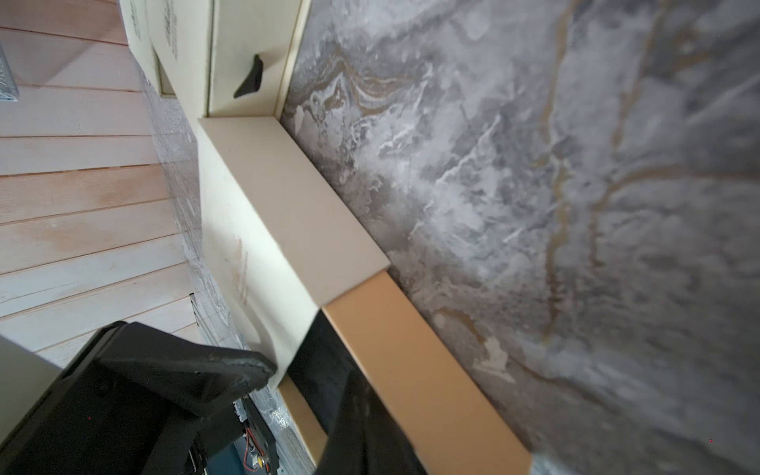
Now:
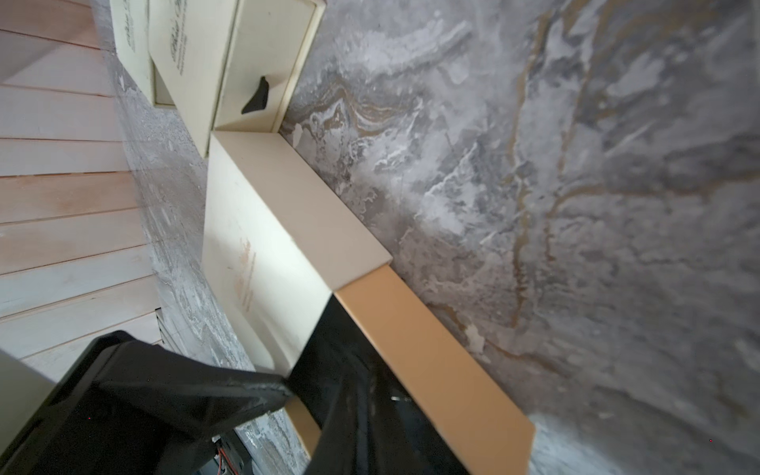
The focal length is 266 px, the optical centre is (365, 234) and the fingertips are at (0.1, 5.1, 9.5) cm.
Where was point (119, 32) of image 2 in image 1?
[127, 21]
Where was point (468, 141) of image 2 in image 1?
[489, 113]
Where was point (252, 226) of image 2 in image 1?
[242, 223]
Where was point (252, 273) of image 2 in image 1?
[246, 270]
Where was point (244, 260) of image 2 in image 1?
[238, 256]
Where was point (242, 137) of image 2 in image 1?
[232, 124]
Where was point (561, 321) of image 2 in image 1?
[609, 344]
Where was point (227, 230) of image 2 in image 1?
[221, 225]
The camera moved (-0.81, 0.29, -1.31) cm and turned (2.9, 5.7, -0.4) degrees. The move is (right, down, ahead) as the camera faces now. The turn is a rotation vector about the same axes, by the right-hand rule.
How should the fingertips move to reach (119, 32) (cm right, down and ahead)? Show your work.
In image 1: (127, 21)
Lens distortion: small
With the camera's turn undone = (127, 21) rotated by (-2.9, -5.7, 0.4) degrees = (88, 21)
Shift in x = 88 - 119 = -31 px
Pixels from centre = 88 - 365 = -277 px
Depth = (focal length · move right - pixels from centre · move ahead) / shift = (266 · (-0.81) - (-277) · (-1.31)) / (-31) = (-215.46 - 362.87) / (-31) = -578.33 / (-31) = 18.7 cm
Right of the camera ≈ -17.3 cm
Down from the camera ≈ -13.4 cm
From the fingertips = (right, down, depth) - fingertips = (-17.3, -13.4, 18.7) - (0.1, 5.1, 9.5) = (-17.4, -18.5, 9.2) cm
If I closed now, would that point be between the fingertips? no
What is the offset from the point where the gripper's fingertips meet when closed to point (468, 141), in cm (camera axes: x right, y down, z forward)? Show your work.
In image 1: (489, 113)
Lens distortion: small
With the camera's turn undone = (489, 113) rotated by (-2.9, -5.7, 0.4) degrees = (457, 134)
Shift in x = 457 - 468 = -11 px
Pixels from centre = 457 - 365 = 92 px
Depth = (focal length · move right - pixels from centre · move ahead) / shift = (266 · (-0.81) - 92 · (-1.31)) / (-11) = (-215.46 - (-120.52)) / (-11) = -94.94 / (-11) = 8.6 cm
Right of the camera ≈ 3.3 cm
Down from the camera ≈ -2.8 cm
From the fingertips = (right, down, depth) - fingertips = (3.3, -2.8, 8.6) - (0.1, 5.1, 9.5) = (3.2, -7.9, -0.9) cm
If I closed now, would that point be between the fingertips? no
